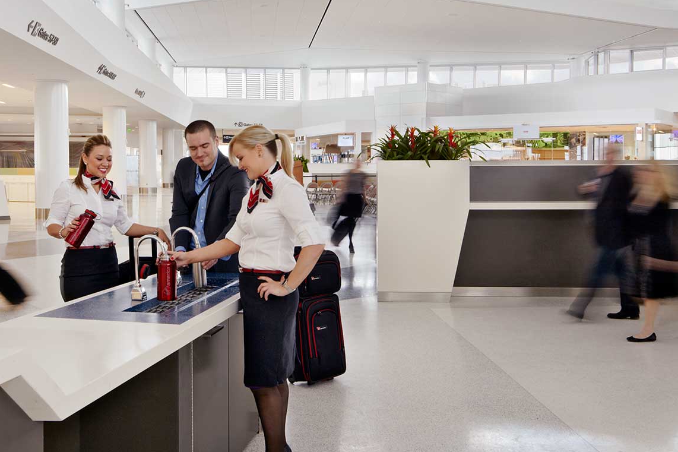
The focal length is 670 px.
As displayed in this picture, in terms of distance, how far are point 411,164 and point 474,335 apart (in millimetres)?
2068

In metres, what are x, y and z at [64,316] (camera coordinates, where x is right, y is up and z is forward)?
(-1.09, -0.36, 2.60)

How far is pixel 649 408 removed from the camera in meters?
4.06

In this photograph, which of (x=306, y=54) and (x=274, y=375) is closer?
(x=274, y=375)

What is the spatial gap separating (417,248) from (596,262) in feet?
5.79

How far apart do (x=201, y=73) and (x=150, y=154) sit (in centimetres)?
940

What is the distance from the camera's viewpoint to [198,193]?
3811 mm

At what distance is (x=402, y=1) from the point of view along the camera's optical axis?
65.0 ft

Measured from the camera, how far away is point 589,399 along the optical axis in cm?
421

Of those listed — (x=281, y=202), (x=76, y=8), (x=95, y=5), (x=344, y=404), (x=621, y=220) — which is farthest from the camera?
(x=95, y=5)

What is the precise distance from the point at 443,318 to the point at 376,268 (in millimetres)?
2735

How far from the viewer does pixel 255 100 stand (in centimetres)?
3679

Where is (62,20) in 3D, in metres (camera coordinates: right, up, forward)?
(-5.16, 3.83, 12.01)

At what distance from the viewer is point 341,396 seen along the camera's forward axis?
166 inches

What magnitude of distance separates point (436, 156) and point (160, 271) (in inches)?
189

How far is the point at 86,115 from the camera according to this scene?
27168 mm

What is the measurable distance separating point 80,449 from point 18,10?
9.30m

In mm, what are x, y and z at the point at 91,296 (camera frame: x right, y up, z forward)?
(-1150, -326, 3059)

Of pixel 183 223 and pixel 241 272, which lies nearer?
pixel 241 272

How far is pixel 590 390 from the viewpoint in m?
4.38

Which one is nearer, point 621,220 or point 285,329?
point 285,329

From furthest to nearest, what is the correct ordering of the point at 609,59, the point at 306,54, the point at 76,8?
the point at 306,54 > the point at 609,59 > the point at 76,8

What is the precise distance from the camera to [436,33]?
25078 millimetres
